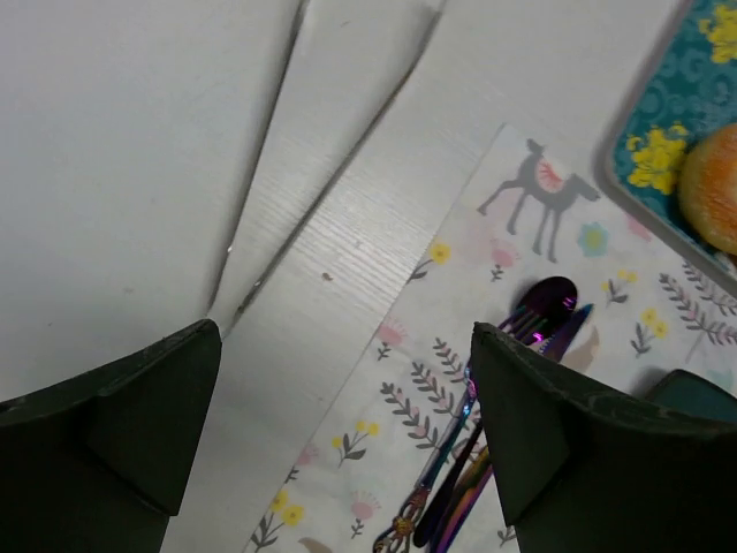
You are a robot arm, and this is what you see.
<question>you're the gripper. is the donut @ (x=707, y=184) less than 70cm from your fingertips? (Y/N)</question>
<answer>Y</answer>
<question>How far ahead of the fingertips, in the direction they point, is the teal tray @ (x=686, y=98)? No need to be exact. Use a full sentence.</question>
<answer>The along-axis distance from the fingertips to the teal tray @ (x=686, y=98) works out to 25cm.</answer>
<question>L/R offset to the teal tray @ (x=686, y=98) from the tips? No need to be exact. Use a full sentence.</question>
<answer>For the fingers to line up with the teal tray @ (x=686, y=98), the hand should shift 26cm right.</answer>
